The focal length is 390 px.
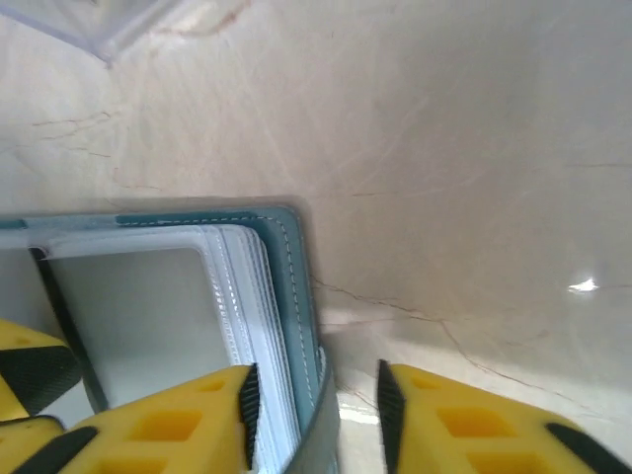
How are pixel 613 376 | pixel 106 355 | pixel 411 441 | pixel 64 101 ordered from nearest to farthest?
pixel 411 441 → pixel 613 376 → pixel 64 101 → pixel 106 355

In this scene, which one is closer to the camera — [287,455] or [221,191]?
[221,191]

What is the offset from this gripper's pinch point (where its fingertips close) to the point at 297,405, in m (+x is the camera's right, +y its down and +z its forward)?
(-0.006, 0.018, 0.029)

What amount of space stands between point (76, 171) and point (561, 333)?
14.3 cm

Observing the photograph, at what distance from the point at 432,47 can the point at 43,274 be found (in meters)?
0.138

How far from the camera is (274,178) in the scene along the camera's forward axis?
0.100 meters

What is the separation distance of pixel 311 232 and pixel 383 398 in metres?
0.044

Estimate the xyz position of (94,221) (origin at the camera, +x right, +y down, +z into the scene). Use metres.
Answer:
(-0.070, -0.005, 0.124)

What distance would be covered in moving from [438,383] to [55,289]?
0.419ft

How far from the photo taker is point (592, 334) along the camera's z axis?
0.290ft

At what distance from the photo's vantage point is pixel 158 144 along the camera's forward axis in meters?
0.107

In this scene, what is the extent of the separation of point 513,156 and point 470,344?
0.158 feet

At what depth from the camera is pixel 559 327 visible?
90mm

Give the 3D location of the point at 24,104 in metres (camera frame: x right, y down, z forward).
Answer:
(-0.088, -0.041, 0.118)

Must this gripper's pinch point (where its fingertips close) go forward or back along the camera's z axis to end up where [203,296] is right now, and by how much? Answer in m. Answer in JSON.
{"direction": "forward", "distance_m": 0.022}

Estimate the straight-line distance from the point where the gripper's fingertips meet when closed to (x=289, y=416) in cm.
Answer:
3.7

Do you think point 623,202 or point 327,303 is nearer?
point 623,202

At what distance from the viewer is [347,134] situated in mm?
90

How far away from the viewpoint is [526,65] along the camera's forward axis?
7.4 cm

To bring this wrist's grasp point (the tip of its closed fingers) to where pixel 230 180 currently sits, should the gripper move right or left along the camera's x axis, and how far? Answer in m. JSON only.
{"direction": "left", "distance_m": 0.023}

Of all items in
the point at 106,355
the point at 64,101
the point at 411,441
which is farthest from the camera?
the point at 106,355

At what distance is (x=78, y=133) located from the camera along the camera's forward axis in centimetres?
11.5

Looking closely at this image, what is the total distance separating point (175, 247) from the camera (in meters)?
0.111

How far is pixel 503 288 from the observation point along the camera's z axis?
0.299ft

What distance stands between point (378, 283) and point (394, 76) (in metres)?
0.050

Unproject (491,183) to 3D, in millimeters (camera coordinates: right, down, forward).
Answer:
(39, -12, 83)

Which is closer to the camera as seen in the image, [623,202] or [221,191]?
[623,202]
